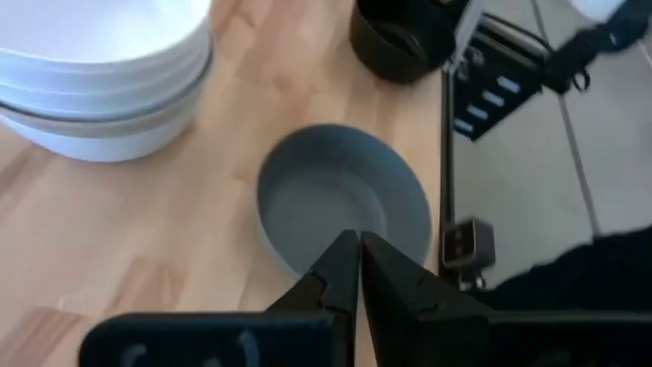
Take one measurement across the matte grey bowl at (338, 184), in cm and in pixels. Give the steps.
Physical size ≈ 15.8 cm
Opposite edges: (258, 206), (422, 188)
Size in pixels = √((422 − 258)² + (206 − 188)²) = 165 px
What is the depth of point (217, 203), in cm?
30.9
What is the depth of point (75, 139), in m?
0.225
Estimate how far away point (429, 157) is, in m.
0.446
